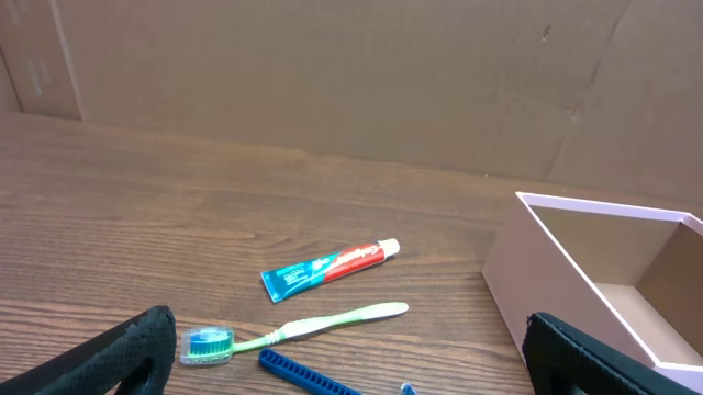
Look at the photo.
Q: Suppose the toothpaste tube is slid to the left in the camera's view while the gripper stays still. Relative to the gripper, is the toothpaste tube moving toward it or away from it?
A: away from it
Q: Which gripper side, right or left, should face away from the toothpaste tube for a sideways push, as the camera sees it?
A: right
